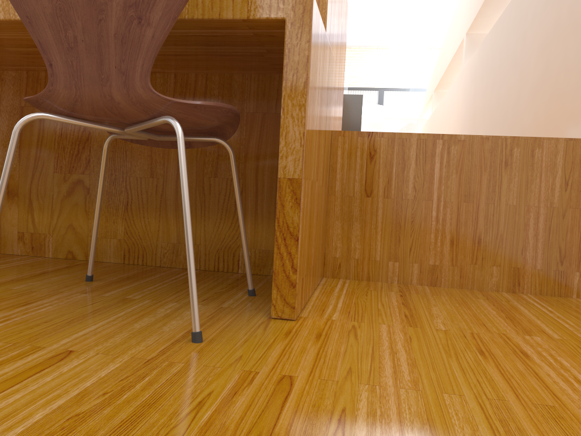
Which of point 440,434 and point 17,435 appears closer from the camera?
point 17,435

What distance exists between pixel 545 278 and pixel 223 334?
3.04 feet

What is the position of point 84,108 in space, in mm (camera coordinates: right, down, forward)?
(-355, -188, 866)

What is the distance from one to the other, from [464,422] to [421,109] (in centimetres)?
755

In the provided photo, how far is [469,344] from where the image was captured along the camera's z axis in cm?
86

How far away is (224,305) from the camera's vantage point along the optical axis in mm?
1045

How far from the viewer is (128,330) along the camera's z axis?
0.83m

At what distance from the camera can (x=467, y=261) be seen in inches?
53.6

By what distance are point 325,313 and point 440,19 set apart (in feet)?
22.5

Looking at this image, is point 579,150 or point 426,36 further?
point 426,36

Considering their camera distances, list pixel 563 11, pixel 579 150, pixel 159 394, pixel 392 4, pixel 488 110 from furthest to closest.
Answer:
pixel 392 4 → pixel 488 110 → pixel 563 11 → pixel 579 150 → pixel 159 394

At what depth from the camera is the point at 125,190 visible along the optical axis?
1477 millimetres

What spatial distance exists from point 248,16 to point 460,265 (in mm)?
853

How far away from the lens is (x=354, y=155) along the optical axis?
1398 mm

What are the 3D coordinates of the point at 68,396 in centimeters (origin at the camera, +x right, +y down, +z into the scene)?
(-25, 20, 57)

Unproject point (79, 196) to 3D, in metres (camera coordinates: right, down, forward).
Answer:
(-0.63, -0.07, 1.50)

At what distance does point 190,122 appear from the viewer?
91 cm

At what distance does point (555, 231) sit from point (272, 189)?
76cm

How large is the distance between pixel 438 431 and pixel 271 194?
939mm

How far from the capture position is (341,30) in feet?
6.06

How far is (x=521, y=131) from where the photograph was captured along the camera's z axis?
2112 mm

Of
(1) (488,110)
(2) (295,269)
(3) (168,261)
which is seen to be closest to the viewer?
(2) (295,269)

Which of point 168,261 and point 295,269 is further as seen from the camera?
point 168,261
